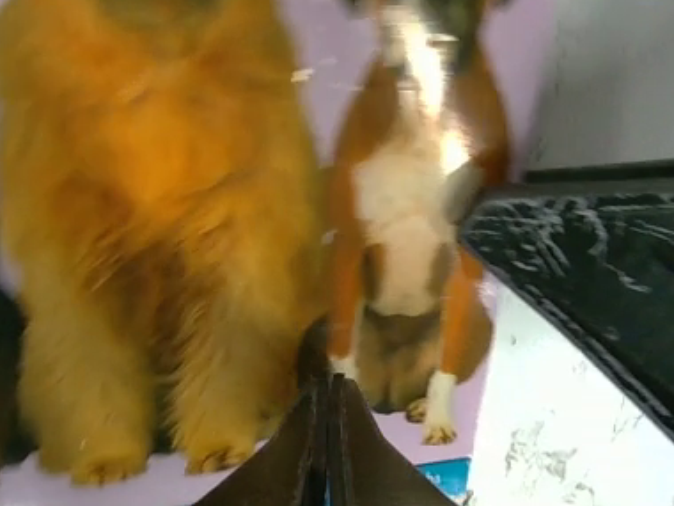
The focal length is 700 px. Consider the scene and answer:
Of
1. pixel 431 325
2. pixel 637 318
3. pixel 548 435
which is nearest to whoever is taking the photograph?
pixel 637 318

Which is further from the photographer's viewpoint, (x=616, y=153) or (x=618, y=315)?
(x=616, y=153)

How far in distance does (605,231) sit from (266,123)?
0.211 ft

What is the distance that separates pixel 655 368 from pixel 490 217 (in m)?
0.04

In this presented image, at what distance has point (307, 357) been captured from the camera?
0.474ft

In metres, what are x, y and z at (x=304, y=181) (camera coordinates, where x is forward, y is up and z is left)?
(0.135, 0.013, 0.006)

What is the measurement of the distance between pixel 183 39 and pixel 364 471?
77mm

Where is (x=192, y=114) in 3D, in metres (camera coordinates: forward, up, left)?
(0.123, 0.024, 0.025)

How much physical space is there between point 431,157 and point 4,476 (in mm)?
103

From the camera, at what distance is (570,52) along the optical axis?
0.16 meters

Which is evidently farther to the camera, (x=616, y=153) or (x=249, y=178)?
(x=616, y=153)

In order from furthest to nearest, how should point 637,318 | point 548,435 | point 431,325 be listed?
1. point 548,435
2. point 431,325
3. point 637,318

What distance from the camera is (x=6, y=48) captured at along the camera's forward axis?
111 millimetres

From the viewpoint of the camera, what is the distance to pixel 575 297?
0.424 ft

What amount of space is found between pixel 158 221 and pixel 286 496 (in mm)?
63

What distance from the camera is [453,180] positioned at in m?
0.14

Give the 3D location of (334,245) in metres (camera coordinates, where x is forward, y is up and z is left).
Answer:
(0.141, 0.001, 0.001)

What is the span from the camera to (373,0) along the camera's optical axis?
132 millimetres

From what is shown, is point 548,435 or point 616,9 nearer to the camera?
point 616,9

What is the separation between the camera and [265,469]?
3.56 inches

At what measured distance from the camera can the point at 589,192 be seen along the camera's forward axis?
4.95 inches

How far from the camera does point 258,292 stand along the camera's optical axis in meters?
0.14
